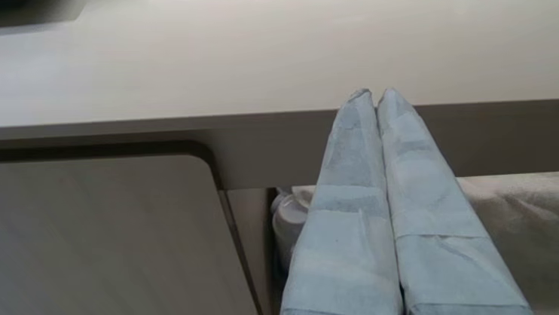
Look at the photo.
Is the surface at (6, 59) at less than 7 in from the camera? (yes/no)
No
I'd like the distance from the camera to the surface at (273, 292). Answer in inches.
29.7 in
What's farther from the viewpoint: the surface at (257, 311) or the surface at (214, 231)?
The surface at (257, 311)
